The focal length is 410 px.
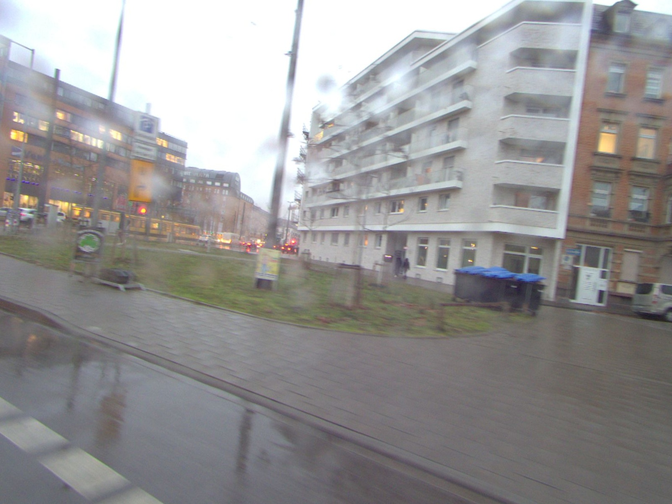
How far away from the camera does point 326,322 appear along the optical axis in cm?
842

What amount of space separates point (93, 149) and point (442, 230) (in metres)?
25.3

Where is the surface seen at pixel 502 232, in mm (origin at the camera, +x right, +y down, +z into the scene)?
(10597, -1218, 25790)

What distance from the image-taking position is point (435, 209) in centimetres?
3193

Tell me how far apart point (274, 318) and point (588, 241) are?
23847 millimetres

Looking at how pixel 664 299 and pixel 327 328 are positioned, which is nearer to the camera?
pixel 327 328

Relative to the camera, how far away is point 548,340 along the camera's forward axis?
9614 mm

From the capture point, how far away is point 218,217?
1013 cm

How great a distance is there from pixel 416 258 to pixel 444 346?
2751 centimetres

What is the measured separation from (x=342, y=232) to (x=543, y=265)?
84.5 feet

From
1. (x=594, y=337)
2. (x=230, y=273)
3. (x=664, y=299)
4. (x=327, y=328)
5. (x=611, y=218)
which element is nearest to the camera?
(x=327, y=328)

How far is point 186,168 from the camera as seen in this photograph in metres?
9.88

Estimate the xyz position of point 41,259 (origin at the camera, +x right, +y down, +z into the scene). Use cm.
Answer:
(-881, 23, 1294)

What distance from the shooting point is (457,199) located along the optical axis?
29632mm

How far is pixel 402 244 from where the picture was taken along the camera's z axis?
3967 cm

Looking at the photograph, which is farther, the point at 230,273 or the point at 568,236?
the point at 568,236

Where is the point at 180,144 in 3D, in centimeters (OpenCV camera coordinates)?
(-352, -234, 970)

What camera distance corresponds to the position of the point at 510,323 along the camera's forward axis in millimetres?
12214

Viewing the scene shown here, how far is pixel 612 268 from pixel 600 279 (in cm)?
96

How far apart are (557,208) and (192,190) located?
2366 cm

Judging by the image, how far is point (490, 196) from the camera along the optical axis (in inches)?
1048

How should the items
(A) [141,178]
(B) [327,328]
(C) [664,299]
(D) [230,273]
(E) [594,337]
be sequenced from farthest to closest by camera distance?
(C) [664,299]
(D) [230,273]
(E) [594,337]
(A) [141,178]
(B) [327,328]

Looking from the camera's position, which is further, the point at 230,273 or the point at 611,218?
the point at 611,218
